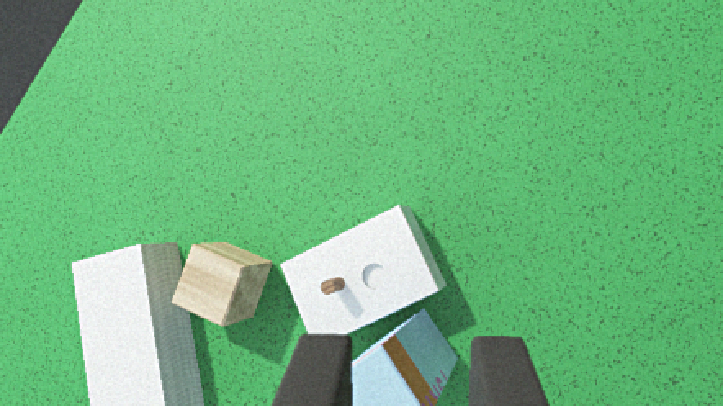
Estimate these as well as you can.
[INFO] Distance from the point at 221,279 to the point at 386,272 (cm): 8.5cm
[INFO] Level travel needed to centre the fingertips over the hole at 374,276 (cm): 4.8cm
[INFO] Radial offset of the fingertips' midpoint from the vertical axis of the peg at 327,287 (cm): 6.7cm
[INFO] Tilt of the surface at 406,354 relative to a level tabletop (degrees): 90 deg
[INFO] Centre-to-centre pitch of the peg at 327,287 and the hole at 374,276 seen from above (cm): 1.9cm
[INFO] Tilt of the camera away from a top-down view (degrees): 18 deg
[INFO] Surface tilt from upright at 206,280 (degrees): 90 deg
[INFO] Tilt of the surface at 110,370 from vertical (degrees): 90 deg
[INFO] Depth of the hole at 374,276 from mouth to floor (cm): 0.4cm
